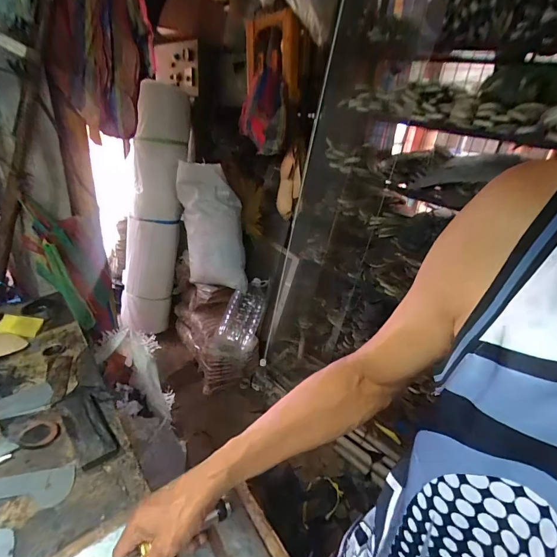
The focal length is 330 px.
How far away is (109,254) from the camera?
2.62 meters

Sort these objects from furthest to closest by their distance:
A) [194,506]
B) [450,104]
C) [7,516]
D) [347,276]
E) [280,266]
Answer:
[280,266] > [347,276] > [450,104] > [7,516] > [194,506]

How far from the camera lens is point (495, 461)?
0.21 m

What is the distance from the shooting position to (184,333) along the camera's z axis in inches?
80.19

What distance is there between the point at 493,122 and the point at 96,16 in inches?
44.24

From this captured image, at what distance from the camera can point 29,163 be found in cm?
84.8

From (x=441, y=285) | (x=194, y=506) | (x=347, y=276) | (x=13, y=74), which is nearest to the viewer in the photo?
(x=441, y=285)

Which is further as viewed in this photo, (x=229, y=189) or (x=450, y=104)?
(x=229, y=189)

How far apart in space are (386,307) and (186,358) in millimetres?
1219

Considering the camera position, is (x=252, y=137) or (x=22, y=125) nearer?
(x=22, y=125)

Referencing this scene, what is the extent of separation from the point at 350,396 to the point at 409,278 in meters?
1.11

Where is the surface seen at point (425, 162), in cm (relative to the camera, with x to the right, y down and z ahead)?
(57.4, -45.1, 129.7)

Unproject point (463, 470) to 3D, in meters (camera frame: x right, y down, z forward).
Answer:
(0.128, 0.133, 0.229)

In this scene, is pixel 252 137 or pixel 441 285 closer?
pixel 441 285

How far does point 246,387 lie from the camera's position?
69.37 inches

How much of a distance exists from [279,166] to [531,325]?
1.70m

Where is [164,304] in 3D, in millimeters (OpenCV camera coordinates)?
(-699, 161, 2039)

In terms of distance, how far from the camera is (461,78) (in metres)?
1.44

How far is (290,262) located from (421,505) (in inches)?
62.31

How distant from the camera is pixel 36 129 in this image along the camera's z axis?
2.741ft

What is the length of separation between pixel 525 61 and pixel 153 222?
175.6cm

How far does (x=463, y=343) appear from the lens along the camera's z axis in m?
0.24

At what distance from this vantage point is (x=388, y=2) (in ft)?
5.18
